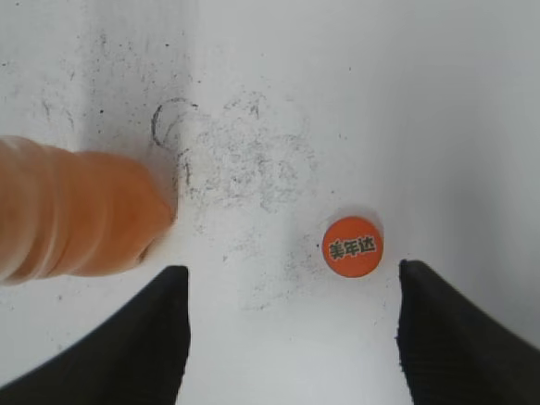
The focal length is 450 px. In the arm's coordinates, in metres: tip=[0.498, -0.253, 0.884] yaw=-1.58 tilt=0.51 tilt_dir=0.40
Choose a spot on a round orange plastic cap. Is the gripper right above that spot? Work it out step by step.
Round orange plastic cap: pixel (353, 241)
Where the gripper would land: (334, 265)
Gap right in the image ≈ 0.009 m
Gap up in the image ≈ 0.011 m
Image right, in the arm's axes = (cos(yaw), sin(yaw)) = (cos(-1.58), sin(-1.58)) = (-0.009, -1.000)
Image up, in the arm's axes = (-sin(yaw), cos(yaw)) = (1.000, -0.009)
Move = gap right × image right + gap up × image up = 0.009 × (-0.009, -1.000) + 0.011 × (1.000, -0.009) = (0.011, -0.009) m
Goal = tip + move = (0.498, -0.253) + (0.011, -0.009) = (0.509, -0.262) m
Length of the move = √(0.011² + (-0.009)²) = 0.014 m
Lined up (within 0.02 m)? 0.014 < 0.02, so yes
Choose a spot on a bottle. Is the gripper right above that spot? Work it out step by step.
Bottle: pixel (83, 213)
Where the gripper would land: (334, 265)
Gap right in the image ≈ -0.087 m
Gap up in the image ≈ 0.024 m
Image right, in the arm's axes = (cos(yaw), sin(yaw)) = (cos(-1.58), sin(-1.58)) = (-0.009, -1.000)
Image up, in the arm's axes = (-sin(yaw), cos(yaw)) = (1.000, -0.009)
Move = gap right × image right + gap up × image up = -0.087 × (-0.009, -1.000) + 0.024 × (1.000, -0.009) = (0.025, 0.087) m
Goal = tip + move = (0.498, -0.253) + (0.025, 0.087) = (0.523, -0.166) m
Length of the move = √(0.025² + 0.087²) = 0.091 m
Lined up (within 0.02 m)? 0.091 ≥ 0.02, so no
